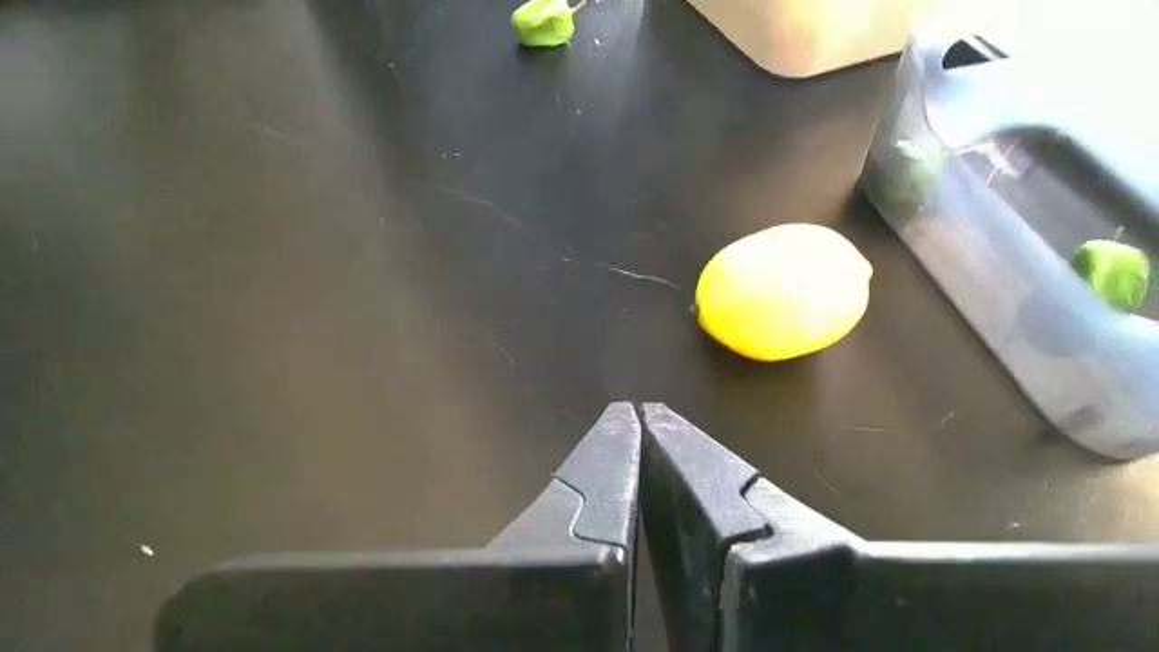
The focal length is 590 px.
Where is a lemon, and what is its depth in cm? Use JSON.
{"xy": [783, 288], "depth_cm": 22.1}
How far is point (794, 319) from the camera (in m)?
0.221
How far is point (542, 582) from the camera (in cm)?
3.4
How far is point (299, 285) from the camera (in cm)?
26.5
